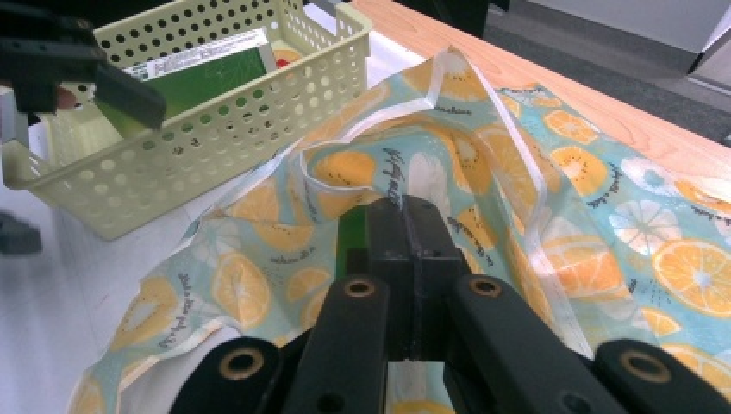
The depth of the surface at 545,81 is 409 mm.
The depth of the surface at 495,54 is 452 mm.
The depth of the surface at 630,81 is 1324 mm.
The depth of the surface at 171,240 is 305 mm.
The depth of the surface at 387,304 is 67 mm.
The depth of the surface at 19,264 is 307 mm.
